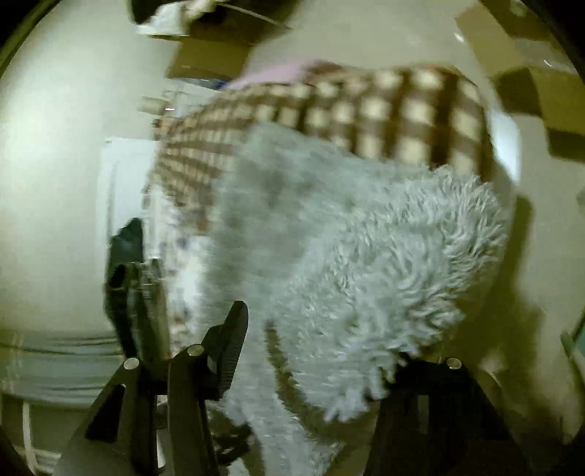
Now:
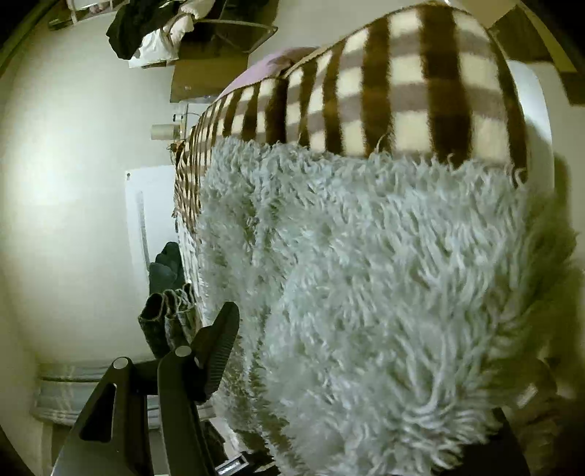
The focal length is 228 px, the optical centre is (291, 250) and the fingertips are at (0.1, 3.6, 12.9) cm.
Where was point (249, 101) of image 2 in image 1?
[279, 97]
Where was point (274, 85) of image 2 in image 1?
[308, 91]
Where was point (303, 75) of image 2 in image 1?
[336, 91]
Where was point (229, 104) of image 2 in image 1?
[260, 95]
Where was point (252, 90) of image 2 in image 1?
[283, 88]
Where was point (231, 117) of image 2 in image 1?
[256, 106]
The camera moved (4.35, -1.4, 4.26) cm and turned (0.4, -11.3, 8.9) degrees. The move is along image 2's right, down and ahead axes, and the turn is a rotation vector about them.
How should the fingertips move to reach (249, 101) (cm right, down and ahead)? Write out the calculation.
Same point in image 1: (279, 97)
Lens distortion: significant, but it mostly cancels in the depth
Without the rotation = (279, 97) rotated by (-0.4, 11.3, -8.9) degrees = (301, 100)
Disparity in x = 301 - 249 = 52 px
Pixels from centre = 301 - 291 = 10 px
Depth = (focal length × move right - pixels from centre × move ahead) / disparity = (228 × 4.35 - 10 × 4.26) / 52 = (991.8 - 42.6) / 52 = 949.2 / 52 = 18.3 cm
Right of the camera ≈ -4.0 cm
Down from the camera ≈ -14.4 cm
Offset = (right, down, depth) - fingertips = (-4.0, -14.4, 18.3) - (0.1, 3.6, 12.9) = (-4.1, -18.0, 5.4) cm
If I closed now, would that point be between the fingertips? no
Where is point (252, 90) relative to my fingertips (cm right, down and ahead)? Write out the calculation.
Same point in image 1: (283, 88)
Lens distortion: significant, but it mostly cancels in the depth
Without the rotation = (283, 88) rotated by (-0.4, 11.3, -8.9) degrees = (303, 90)
Disparity in x = 303 - 252 = 51 px
Pixels from centre = 303 - 291 = 12 px
Depth = (focal length × move right - pixels from centre × move ahead) / disparity = (228 × 4.35 - 12 × 4.26) / 51 = (991.8 - 51.12) / 51 = 940.68 / 51 = 18.4 cm
Right of the camera ≈ -4.0 cm
Down from the camera ≈ -15.9 cm
Offset = (right, down, depth) - fingertips = (-4.0, -15.9, 18.4) - (0.1, 3.6, 12.9) = (-4.1, -19.5, 5.5) cm
If I closed now, would that point be between the fingertips? no
